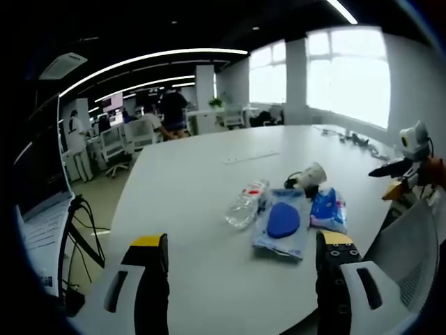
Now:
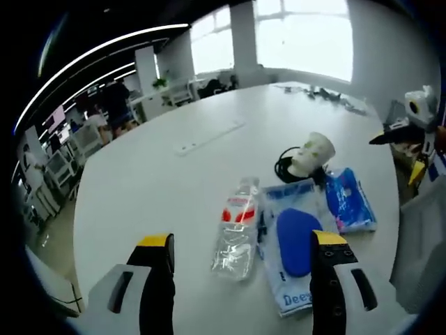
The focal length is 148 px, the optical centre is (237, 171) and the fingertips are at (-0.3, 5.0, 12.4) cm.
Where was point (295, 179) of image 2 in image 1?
[294, 190]
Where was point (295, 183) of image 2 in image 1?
[291, 189]
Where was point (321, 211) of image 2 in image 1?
[303, 208]
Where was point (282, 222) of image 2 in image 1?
[275, 208]
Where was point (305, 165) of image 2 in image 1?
[302, 182]
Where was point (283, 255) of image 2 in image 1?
[269, 224]
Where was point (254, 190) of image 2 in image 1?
[264, 185]
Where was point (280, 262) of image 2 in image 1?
[265, 226]
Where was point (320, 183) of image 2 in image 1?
[312, 197]
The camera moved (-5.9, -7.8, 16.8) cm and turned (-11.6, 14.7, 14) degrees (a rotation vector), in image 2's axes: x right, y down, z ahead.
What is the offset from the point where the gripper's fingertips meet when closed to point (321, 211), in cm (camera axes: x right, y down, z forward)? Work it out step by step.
Match in image 1: (303, 208)
Lens distortion: significant, but it mostly cancels in the depth
With the camera's turn undone = (303, 208) rotated by (11.6, -14.7, -14) degrees = (263, 165)
Shift in x = 263 - 321 = -58 px
Pixels from centre = 263 - 237 = 26 px
Depth = (focal length × move right - pixels from centre × move ahead) / shift = (148 × (-5.9) - 26 × 16.8) / (-58) = (-873.2 - 436.8) / (-58) = -1310 / (-58) = 22.6 cm
Right of the camera ≈ 15.0 cm
Down from the camera ≈ 7.1 cm
From the fingertips = (right, down, depth) - fingertips = (15.0, 7.1, 22.6) - (-0.3, 5.0, 12.4) = (15.3, 2.1, 10.2) cm
Between the fingers? no
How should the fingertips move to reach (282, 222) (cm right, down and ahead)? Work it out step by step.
Match in image 1: (275, 208)
Lens distortion: too large to triangulate
Depth by eye ≈ 21.6 cm
Right of the camera ≈ 7.1 cm
Down from the camera ≈ 8.1 cm
From the fingertips = (right, down, depth) - fingertips = (7.1, 8.1, 21.6) - (-0.3, 5.0, 12.4) = (7.4, 3.1, 9.2) cm
Between the fingers? no
